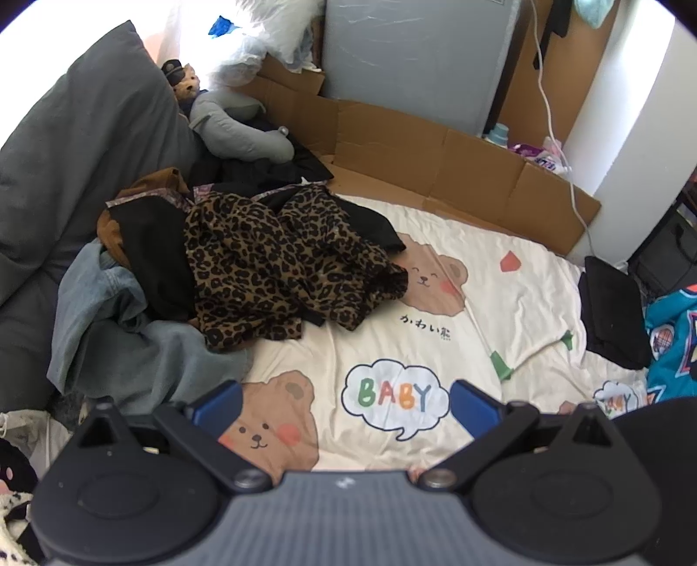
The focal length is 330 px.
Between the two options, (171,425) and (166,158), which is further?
(166,158)

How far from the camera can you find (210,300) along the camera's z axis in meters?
0.498

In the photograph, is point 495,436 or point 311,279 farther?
point 311,279

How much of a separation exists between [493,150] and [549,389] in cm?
57.8

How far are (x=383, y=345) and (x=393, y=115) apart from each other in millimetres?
590

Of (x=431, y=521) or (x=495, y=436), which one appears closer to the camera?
(x=431, y=521)

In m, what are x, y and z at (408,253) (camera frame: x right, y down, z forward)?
(0.140, -0.119, 0.704)

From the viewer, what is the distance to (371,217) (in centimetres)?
72.6

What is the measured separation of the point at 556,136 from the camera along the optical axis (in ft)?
2.603

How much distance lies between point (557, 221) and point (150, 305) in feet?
3.119

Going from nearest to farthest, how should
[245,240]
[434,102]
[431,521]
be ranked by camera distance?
[431,521], [245,240], [434,102]

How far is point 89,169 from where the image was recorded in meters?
0.406

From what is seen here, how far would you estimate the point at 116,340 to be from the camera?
0.413m

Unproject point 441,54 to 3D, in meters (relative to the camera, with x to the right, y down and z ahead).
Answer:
(0.228, -0.602, 0.565)

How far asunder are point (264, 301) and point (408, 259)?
1.110ft

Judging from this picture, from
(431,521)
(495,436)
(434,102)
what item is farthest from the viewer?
(434,102)

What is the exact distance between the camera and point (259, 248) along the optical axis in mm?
555

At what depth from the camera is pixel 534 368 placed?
0.573 meters

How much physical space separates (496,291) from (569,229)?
1.068 feet

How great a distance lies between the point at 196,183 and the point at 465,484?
0.748 meters

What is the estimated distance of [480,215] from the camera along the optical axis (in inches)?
32.51

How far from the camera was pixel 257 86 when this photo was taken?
0.721 m

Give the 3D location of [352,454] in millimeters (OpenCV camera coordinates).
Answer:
(11, 232, 463)
